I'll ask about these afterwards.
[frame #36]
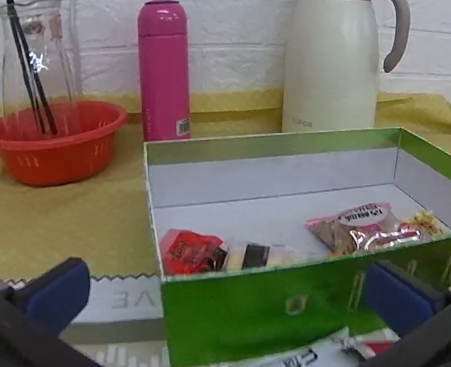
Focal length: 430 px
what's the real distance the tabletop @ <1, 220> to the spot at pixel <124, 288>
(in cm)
17.7 centimetres
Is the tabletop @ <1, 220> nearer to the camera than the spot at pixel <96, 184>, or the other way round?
The tabletop @ <1, 220>
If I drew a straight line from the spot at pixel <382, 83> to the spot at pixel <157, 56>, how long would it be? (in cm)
38.0 centimetres
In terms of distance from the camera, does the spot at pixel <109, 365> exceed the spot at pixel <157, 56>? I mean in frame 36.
No
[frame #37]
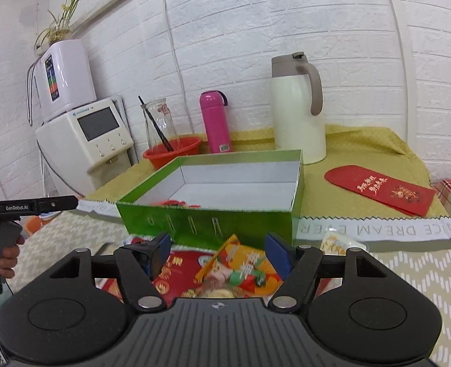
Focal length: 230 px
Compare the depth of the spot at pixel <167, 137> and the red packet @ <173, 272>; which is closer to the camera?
The red packet @ <173, 272>
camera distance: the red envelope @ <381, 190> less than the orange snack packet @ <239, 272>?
No
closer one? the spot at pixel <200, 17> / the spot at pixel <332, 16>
The spot at pixel <332, 16>
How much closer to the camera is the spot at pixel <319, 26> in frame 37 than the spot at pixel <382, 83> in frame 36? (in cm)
21.0 centimetres
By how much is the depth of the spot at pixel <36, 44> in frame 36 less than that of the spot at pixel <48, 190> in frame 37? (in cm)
49.1 centimetres
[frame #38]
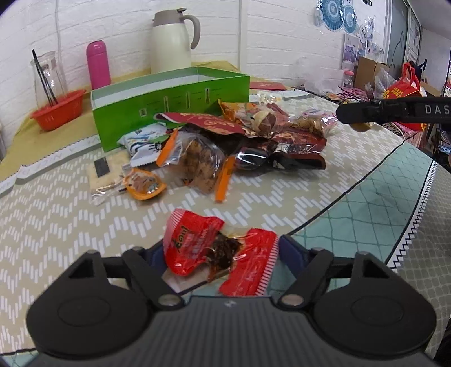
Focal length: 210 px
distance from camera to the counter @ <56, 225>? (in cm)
16.2 centimetres
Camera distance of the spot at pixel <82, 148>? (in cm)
28.7 centimetres
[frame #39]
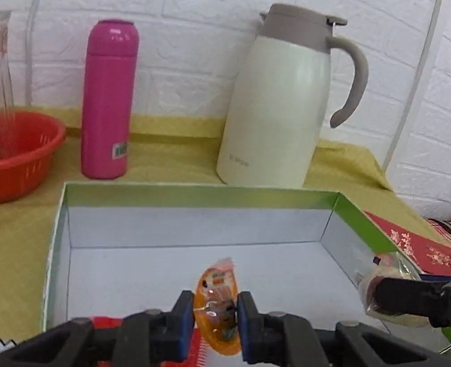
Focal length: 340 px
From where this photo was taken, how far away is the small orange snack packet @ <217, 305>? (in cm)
13.3 centimetres
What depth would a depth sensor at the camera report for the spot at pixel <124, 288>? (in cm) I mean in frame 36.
30.7 centimetres
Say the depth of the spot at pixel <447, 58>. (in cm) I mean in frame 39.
56.2 centimetres
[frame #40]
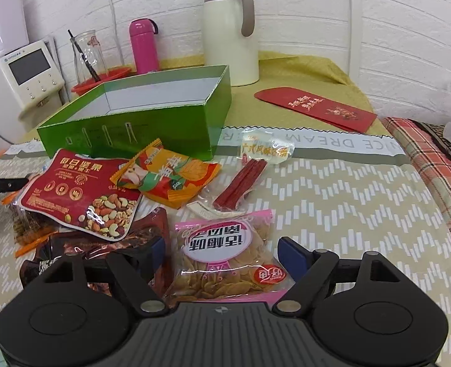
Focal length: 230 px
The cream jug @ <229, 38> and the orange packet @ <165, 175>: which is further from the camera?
The cream jug
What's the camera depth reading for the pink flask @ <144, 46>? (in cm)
49.8 centimetres
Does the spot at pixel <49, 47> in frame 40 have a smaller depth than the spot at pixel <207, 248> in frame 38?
No
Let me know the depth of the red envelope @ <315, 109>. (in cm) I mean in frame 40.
36.3 centimetres
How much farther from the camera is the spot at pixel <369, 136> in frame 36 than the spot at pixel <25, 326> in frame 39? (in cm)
24.2 centimetres
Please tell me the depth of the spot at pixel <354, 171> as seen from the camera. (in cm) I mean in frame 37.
43.0 centimetres
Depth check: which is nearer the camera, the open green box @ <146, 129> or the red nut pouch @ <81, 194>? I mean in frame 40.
The red nut pouch
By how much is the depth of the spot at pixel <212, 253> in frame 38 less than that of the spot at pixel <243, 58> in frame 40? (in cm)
33.3 centimetres
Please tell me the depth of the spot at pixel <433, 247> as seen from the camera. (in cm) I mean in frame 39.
43.0 centimetres
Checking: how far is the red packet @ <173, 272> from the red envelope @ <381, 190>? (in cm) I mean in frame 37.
36.4 centimetres
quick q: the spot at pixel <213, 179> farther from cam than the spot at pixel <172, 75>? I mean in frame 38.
No
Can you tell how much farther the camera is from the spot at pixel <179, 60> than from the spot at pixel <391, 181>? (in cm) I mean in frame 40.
37.2 centimetres
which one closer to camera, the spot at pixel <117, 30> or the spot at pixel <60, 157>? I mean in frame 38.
The spot at pixel <60, 157>
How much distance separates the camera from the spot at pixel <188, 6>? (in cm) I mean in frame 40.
48.4 centimetres
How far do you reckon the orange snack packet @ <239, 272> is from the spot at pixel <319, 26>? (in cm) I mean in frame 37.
59.4 centimetres
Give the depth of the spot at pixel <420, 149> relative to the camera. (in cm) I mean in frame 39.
66.5 centimetres
